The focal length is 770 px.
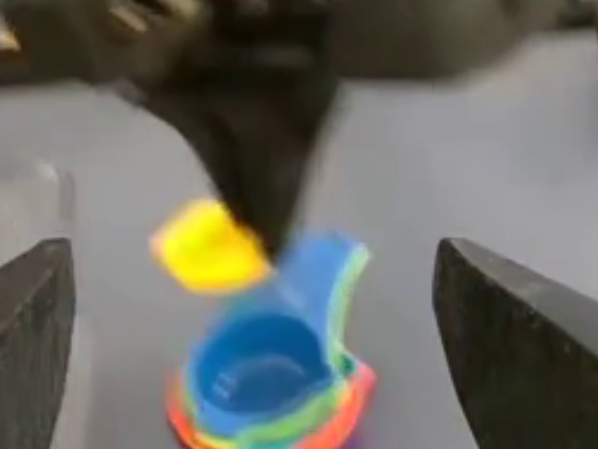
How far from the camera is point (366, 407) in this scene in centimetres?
39.4

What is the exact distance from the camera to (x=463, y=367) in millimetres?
103

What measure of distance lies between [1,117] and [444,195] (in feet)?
1.37

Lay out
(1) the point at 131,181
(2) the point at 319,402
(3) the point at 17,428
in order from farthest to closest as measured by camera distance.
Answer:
(1) the point at 131,181, (2) the point at 319,402, (3) the point at 17,428

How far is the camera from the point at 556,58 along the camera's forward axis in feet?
2.12

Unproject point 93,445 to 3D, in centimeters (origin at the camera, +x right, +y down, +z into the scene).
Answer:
(-10.5, 11.1, 39.2)

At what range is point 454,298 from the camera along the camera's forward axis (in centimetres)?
10.6

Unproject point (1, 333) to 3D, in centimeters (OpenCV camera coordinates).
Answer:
(-2.9, 1.1, 7.3)

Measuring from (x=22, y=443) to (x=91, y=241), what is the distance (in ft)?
1.50

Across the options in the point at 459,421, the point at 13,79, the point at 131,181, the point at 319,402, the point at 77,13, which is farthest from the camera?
the point at 13,79

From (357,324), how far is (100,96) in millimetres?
377

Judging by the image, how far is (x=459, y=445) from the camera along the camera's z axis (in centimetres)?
37.4

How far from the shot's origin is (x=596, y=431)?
0.259 ft

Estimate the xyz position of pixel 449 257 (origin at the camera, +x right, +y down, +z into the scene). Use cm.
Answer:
(2.0, 0.4, 10.9)

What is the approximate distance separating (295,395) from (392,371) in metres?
0.08

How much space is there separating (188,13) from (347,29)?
4.3cm

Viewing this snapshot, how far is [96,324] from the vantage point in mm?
460

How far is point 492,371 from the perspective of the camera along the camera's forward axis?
0.318 feet

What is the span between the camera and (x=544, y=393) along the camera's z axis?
0.09m

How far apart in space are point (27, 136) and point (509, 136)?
39.7cm

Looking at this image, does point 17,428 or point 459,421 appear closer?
point 17,428

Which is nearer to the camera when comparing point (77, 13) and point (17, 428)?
point (17, 428)

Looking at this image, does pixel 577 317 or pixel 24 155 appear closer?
pixel 577 317
